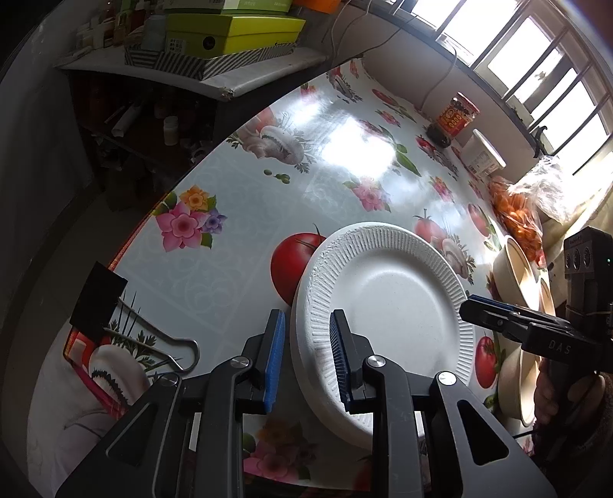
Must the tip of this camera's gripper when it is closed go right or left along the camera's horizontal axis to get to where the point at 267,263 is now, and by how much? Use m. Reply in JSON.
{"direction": "left", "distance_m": 0.026}

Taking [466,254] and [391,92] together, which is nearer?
[466,254]

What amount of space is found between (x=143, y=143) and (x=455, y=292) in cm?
73.6

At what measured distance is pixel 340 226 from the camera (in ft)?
0.674

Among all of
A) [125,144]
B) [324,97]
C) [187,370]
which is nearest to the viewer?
[187,370]

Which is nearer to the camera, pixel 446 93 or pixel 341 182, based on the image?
pixel 341 182

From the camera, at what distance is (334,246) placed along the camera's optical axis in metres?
0.158

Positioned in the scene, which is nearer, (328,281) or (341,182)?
(328,281)

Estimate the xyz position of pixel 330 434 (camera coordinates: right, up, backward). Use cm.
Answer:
(1.7, -12.0, -12.7)

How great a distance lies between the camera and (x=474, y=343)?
166mm

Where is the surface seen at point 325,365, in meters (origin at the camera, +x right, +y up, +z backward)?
(0.011, -0.060, -0.121)

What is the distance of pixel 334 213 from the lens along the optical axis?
0.210m

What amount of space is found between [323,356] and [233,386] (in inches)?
2.63

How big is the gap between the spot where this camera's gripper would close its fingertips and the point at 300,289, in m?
0.017

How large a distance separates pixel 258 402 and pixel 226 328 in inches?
3.15

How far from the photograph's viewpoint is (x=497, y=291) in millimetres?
272

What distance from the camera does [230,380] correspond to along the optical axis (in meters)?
0.069

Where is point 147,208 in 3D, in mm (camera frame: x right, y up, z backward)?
(-632, 197, -779)

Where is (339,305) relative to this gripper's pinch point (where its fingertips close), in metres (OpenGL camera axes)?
(0.022, 0.004, -0.018)

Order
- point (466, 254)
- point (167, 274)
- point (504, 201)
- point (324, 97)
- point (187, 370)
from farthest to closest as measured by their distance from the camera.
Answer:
1. point (504, 201)
2. point (324, 97)
3. point (466, 254)
4. point (167, 274)
5. point (187, 370)

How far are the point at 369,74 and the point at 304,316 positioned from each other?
2.325ft

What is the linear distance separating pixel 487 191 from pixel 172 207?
2.162ft

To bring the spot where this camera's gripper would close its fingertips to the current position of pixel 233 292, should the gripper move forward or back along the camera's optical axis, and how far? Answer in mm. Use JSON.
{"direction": "forward", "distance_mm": 19}

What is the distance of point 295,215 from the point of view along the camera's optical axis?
194mm

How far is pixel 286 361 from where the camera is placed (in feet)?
0.464

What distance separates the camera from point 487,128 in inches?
19.05

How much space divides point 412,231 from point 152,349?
262mm
